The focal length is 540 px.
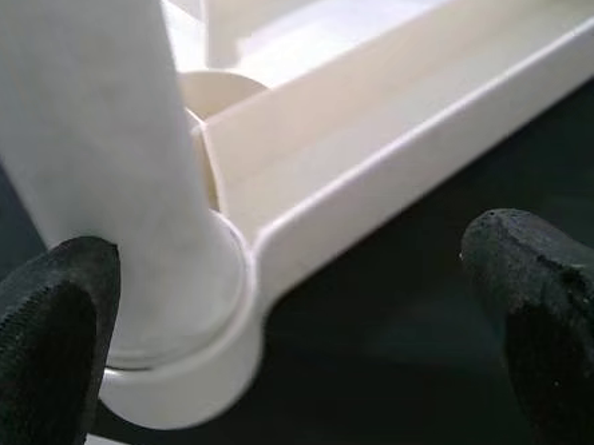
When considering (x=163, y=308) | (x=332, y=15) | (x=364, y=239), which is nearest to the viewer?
(x=163, y=308)

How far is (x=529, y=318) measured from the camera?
0.273 feet

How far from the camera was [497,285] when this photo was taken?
0.094 metres

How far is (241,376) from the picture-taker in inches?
5.69

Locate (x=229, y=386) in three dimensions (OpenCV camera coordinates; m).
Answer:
(-0.018, 0.042, 0.142)

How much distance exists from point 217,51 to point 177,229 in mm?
161

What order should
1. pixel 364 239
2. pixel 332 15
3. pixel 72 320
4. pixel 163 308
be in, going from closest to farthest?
pixel 72 320
pixel 163 308
pixel 364 239
pixel 332 15

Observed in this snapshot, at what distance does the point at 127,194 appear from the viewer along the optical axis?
0.298 ft

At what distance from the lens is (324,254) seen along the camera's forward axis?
0.517 ft

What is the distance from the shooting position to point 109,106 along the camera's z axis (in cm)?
8.2

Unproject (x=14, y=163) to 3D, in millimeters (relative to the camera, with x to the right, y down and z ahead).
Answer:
(-47, -10, 86)

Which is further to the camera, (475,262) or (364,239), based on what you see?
(364,239)

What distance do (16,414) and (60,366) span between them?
0.035 ft

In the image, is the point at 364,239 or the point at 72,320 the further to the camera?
the point at 364,239

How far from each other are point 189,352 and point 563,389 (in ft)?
0.240

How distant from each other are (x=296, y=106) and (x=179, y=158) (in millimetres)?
93

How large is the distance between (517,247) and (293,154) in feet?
0.367

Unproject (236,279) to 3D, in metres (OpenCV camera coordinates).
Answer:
(-0.015, 0.014, 0.131)

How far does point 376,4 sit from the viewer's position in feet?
0.886

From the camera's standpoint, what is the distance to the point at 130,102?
86 millimetres

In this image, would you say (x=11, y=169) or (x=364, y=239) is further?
(x=364, y=239)

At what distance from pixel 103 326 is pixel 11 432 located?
26 millimetres

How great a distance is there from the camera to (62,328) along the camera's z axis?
73mm
